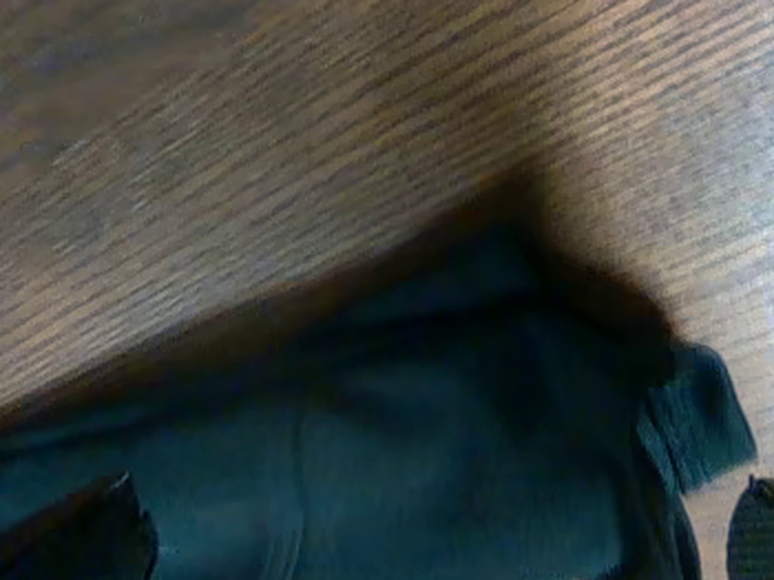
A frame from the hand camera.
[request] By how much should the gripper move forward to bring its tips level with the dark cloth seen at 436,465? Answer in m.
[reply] 0.033 m forward.
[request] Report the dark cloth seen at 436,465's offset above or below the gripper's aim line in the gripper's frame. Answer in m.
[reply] 0.020 m down.
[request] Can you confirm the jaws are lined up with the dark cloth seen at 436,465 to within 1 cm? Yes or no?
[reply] No.
